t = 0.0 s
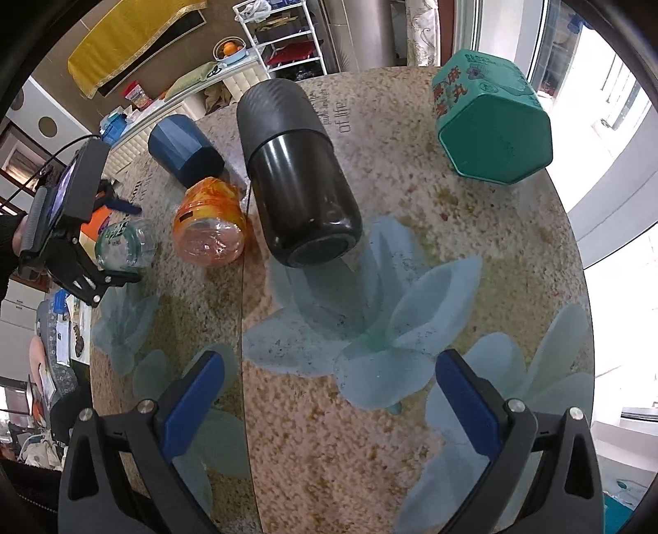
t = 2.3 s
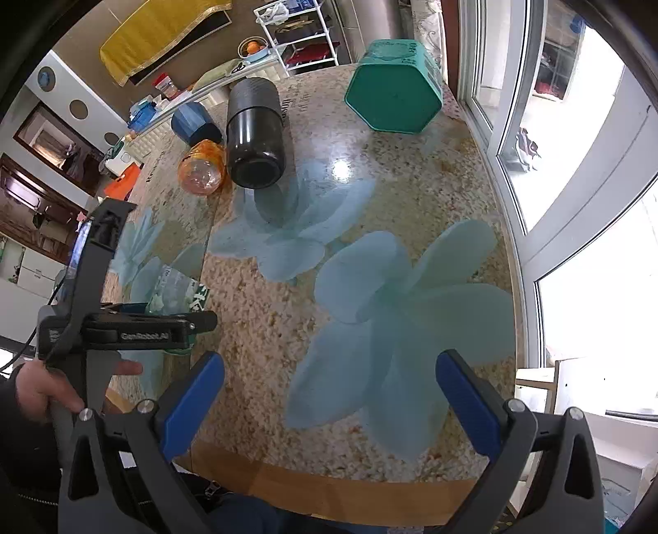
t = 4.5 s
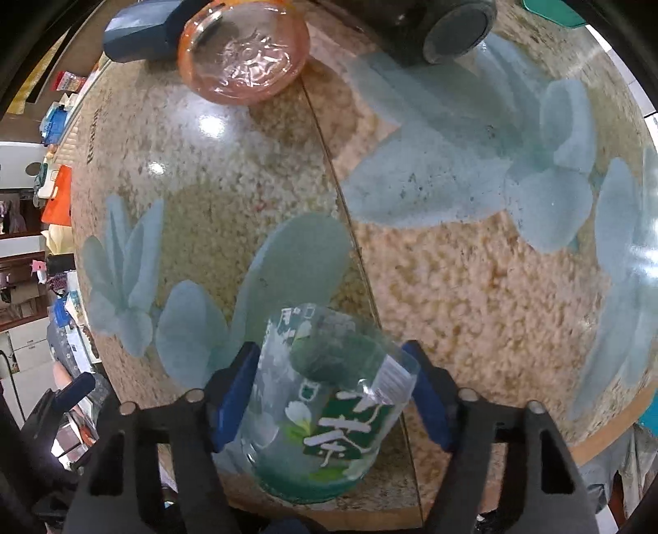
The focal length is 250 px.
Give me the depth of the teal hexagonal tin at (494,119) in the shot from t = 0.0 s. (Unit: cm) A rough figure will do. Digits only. 12
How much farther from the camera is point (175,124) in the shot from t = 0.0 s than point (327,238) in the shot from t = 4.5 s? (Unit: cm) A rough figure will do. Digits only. 10
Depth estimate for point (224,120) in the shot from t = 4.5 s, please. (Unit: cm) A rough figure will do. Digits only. 12
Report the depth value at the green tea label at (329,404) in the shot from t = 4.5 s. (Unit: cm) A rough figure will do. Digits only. 7
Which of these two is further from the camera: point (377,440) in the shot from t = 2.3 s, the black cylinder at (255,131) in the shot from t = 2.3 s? black cylinder at (255,131) in the shot from t = 2.3 s
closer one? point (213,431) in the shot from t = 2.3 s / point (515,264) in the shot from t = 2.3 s point (213,431) in the shot from t = 2.3 s
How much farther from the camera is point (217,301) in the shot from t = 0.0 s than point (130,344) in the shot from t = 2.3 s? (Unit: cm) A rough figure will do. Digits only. 9
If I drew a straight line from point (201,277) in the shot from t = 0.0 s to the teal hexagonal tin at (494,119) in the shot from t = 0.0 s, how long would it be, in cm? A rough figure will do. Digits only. 29
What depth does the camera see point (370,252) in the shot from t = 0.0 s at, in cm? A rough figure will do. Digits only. 20
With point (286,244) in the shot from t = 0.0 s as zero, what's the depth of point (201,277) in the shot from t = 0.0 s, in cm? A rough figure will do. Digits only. 7
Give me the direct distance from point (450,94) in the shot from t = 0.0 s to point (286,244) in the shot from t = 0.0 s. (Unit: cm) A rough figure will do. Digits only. 17
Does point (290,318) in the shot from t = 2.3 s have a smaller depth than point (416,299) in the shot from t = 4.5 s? No.
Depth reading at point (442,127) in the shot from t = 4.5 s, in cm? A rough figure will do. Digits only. 10
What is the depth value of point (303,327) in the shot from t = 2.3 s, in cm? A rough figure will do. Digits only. 22
